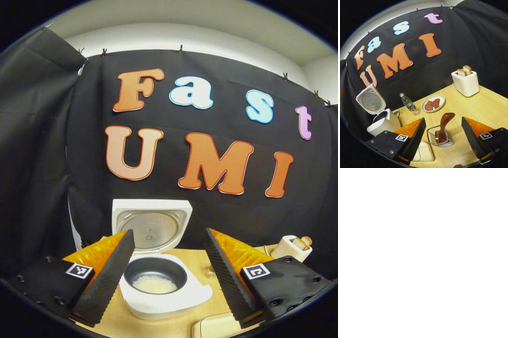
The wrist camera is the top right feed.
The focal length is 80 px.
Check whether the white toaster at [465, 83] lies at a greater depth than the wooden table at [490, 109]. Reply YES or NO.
YES
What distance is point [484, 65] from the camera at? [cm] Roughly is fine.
65
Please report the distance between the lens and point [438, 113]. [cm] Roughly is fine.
45
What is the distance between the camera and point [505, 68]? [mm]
383
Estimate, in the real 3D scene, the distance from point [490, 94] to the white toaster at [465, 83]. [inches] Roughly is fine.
8
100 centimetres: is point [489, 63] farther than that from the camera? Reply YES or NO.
NO
